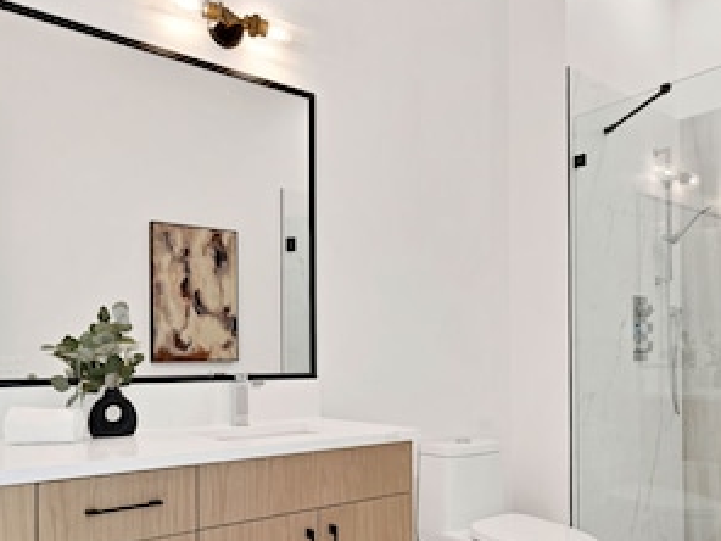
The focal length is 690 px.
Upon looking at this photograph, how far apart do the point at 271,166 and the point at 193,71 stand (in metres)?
0.38

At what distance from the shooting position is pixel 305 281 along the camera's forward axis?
7.89 ft

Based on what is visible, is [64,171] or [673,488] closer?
[64,171]

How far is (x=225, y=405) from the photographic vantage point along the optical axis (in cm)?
215

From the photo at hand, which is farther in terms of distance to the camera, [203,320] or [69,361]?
[203,320]

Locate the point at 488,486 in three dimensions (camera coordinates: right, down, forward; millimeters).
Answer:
(500, 852, 2637)

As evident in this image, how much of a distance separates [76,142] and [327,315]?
0.98m

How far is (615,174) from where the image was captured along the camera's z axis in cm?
312

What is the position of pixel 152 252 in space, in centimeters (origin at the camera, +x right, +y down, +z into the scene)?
(-62, -4, 207)

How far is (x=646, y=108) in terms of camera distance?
314 centimetres

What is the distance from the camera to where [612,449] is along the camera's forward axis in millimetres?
2957

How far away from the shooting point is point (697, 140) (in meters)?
3.07

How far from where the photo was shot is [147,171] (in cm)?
210

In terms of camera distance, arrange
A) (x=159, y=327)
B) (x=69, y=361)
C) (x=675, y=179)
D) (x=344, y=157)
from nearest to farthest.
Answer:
(x=69, y=361) → (x=159, y=327) → (x=344, y=157) → (x=675, y=179)

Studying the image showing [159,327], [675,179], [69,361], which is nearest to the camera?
[69,361]

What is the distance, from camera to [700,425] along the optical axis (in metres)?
2.98

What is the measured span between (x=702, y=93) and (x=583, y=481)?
1697 mm

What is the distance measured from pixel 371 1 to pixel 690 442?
2.26m

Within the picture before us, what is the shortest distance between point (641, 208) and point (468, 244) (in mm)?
798

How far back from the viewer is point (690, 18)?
378 centimetres

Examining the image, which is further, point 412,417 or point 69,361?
point 412,417

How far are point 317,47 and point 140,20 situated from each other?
665 millimetres

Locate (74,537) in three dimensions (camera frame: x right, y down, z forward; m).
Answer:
(-0.58, 0.54, 1.33)
